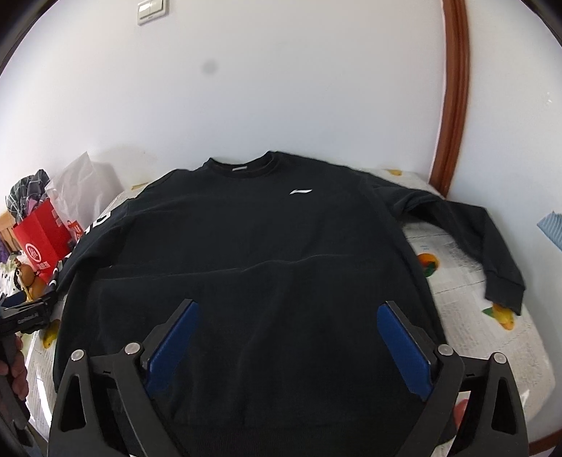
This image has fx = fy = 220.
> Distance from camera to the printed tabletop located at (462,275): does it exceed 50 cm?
no
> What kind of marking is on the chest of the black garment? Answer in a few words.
A small white logo
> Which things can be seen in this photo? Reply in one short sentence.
A black long-sleeved garment is spread on a printed table, with a red container and a clear plastic bag to the left and gripper fingers at the bottom.
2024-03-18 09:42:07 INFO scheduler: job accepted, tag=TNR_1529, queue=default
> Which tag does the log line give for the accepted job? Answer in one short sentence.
The accepted job has the tag TNR_1529.
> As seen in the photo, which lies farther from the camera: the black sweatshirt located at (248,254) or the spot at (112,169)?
Given the black sweatshirt located at (248,254) and the spot at (112,169), the farther one from the lens is the spot at (112,169).
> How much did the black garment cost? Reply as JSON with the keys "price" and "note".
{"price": null, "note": "The photo doesn't show what the garment cost."}
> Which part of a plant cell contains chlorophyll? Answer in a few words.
The chloroplasts
